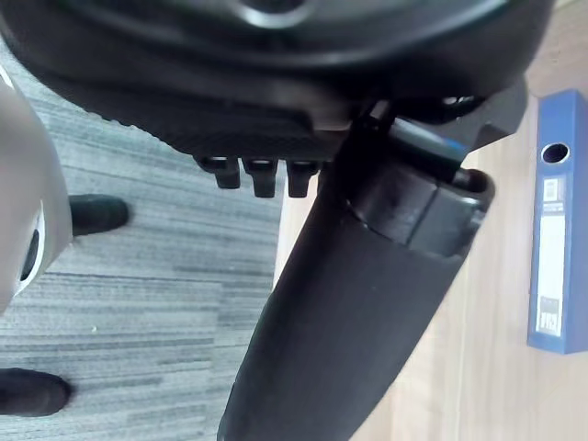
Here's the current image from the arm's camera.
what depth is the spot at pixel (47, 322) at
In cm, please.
I'd estimate 46.5cm.

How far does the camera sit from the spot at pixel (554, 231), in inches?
Roughly 12.2in.

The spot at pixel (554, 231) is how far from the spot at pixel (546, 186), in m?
Roughly 0.053m in a straight line.

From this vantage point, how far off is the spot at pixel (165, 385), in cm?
The camera is 54.8cm from the spot at pixel (165, 385).

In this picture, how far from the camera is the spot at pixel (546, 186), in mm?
I'd say 321mm.

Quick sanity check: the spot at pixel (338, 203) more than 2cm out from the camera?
yes

